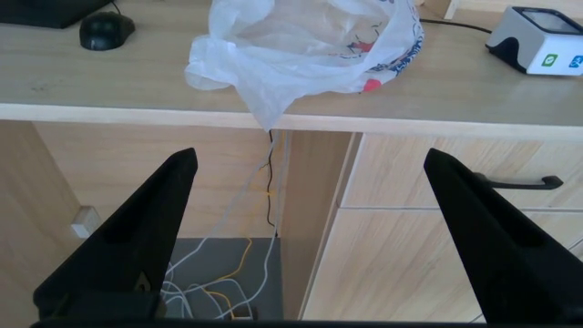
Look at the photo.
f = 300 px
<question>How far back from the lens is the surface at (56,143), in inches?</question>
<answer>Looks like 32.8 inches.</answer>
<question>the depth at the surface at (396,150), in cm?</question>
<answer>32.3 centimetres from the camera.</answer>
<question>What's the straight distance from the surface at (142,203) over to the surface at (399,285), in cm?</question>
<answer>~53.9 centimetres</answer>
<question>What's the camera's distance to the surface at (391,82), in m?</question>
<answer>Around 0.359 metres.</answer>
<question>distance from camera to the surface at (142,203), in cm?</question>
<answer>The camera is 9.3 centimetres from the surface at (142,203).</answer>
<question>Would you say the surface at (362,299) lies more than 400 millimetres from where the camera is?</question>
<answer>yes</answer>
